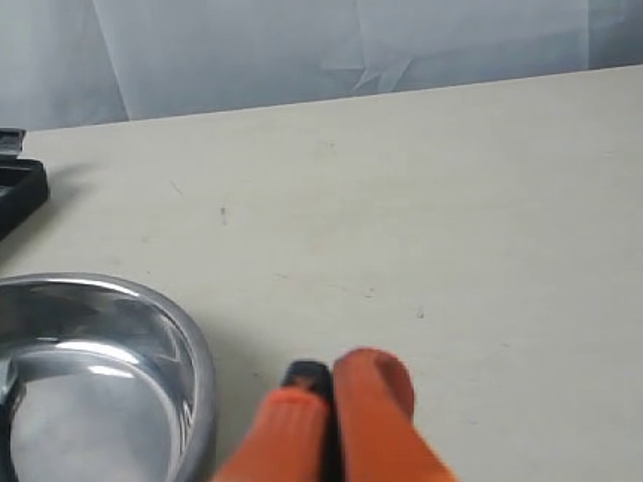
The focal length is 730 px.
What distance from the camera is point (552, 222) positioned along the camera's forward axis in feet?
1.553

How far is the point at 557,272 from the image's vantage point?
16.92 inches

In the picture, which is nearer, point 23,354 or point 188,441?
point 188,441

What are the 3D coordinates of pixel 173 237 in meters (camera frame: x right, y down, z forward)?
(-0.103, -0.003, 0.515)

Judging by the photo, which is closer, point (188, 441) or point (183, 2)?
point (188, 441)

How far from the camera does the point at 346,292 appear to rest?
17.30 inches

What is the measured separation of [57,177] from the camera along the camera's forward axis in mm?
615

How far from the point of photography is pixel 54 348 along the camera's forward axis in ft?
1.397

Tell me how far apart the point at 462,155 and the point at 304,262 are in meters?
0.173

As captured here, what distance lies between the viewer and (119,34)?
705 millimetres

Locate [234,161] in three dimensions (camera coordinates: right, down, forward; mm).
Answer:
(-72, -66, 604)

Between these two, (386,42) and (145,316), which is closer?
(145,316)

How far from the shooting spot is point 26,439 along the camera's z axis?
0.374 m

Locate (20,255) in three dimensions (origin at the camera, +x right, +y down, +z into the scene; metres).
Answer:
(-0.210, 0.010, 0.519)

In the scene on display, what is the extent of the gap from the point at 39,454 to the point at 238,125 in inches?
14.50

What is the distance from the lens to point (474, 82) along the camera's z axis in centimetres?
71.8

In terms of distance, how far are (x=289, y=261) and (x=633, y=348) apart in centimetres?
21.0

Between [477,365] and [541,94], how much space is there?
34.6 cm

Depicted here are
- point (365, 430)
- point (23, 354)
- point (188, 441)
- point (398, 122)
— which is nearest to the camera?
point (365, 430)

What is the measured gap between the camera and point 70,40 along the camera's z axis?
70.9 centimetres

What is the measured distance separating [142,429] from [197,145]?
32.4 cm

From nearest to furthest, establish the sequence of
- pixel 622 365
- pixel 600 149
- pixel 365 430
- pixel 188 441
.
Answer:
1. pixel 365 430
2. pixel 188 441
3. pixel 622 365
4. pixel 600 149

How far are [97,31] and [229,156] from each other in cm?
21.1
